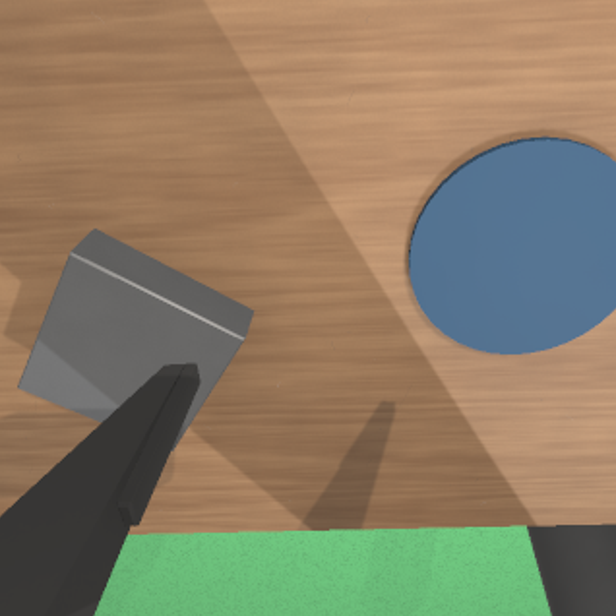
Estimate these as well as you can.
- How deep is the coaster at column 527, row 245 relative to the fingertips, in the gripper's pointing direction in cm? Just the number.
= 10.8
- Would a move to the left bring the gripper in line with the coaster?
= No.
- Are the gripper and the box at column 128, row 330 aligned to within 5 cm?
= No.
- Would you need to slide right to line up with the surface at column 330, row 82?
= No.
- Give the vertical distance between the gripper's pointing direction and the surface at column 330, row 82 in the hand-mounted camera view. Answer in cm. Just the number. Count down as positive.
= -4.0
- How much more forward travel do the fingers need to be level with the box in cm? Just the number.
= 9.0
